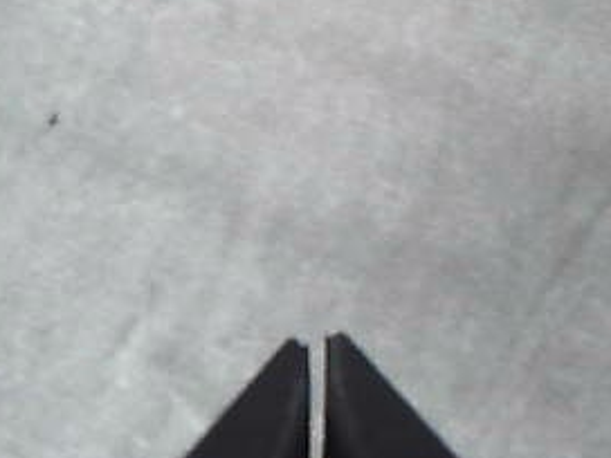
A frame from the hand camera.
The depth of the point at (14, 450) is 249 mm.
The depth of the point at (37, 160) is 259 mm.
The depth of the point at (93, 409) is 247 mm.
The depth of the point at (149, 61) is 258 mm.
The depth of the point at (284, 34) is 253 mm.
The depth of the point at (28, 259) is 255 mm.
In the real scene, the point at (493, 295) and the point at (149, 61) are separated by 104 mm, point to point.
By my estimate, the point at (493, 295) is 236 mm from the camera.
